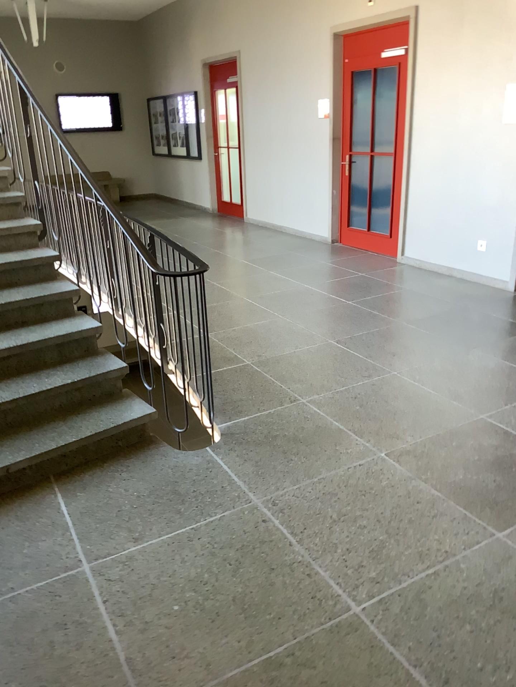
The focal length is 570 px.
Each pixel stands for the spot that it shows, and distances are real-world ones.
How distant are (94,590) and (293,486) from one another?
36.9 inches

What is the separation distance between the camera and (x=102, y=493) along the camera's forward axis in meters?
2.52

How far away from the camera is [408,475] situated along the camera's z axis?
2.57 m

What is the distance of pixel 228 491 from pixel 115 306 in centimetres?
122

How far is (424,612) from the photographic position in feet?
6.10

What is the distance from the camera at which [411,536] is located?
219cm

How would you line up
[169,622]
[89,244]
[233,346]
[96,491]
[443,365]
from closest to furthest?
[169,622] → [96,491] → [89,244] → [443,365] → [233,346]

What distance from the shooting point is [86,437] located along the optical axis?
2756 mm

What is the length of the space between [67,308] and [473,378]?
8.21 feet

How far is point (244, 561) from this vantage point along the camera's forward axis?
210 centimetres

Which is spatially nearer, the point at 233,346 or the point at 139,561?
the point at 139,561

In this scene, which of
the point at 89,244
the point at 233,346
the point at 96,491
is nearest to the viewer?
the point at 96,491

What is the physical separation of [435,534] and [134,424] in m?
1.52

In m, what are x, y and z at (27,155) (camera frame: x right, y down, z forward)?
(-1.65, -1.29, 4.09)

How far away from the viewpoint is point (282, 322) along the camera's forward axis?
179 inches

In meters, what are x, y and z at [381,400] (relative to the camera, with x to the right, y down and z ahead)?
(0.71, 0.37, 3.26)

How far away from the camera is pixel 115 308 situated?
3096mm

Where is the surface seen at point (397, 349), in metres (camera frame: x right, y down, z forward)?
(0.98, 0.09, 3.96)

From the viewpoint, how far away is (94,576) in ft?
6.71

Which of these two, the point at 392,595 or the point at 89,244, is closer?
the point at 392,595

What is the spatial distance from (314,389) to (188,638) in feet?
6.04

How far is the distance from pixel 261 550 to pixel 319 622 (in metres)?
0.39
